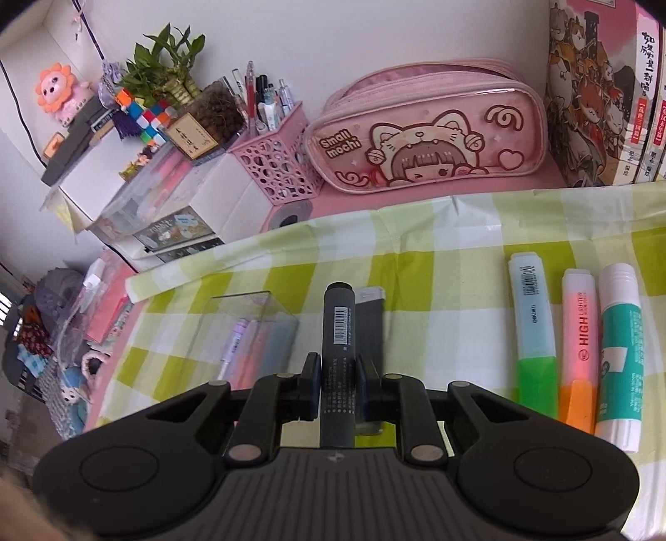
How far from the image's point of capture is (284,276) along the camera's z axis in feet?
0.993

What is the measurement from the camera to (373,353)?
210 millimetres

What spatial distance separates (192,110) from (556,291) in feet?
1.249

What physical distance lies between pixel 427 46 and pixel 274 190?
0.249m

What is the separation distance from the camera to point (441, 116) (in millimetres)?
214

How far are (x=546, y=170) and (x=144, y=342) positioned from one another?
51.3cm

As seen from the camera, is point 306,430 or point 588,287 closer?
point 588,287

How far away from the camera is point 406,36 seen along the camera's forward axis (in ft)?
0.742

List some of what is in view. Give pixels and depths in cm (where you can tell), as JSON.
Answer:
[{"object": "pink pen holder", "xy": [277, 167], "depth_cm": 33.3}, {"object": "green highlighter", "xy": [535, 333], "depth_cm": 15.4}, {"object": "black marker", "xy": [339, 329], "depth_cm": 13.4}, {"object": "orange highlighter", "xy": [581, 346], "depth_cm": 13.6}, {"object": "pink pencil case", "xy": [425, 129], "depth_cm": 22.8}, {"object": "glue stick", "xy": [620, 354]}]

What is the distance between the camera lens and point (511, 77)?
0.197m

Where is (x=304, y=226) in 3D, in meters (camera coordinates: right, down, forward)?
(-0.028, -0.057, 0.281)

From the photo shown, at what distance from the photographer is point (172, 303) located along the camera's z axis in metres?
0.378

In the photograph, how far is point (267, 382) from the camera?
91mm

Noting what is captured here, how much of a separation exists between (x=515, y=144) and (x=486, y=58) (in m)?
0.100

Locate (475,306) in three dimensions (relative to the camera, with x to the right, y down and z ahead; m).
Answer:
(0.097, 0.012, 0.198)

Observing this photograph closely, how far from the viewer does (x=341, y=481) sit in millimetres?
49

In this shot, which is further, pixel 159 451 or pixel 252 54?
pixel 252 54

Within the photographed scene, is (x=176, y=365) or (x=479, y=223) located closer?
(x=479, y=223)
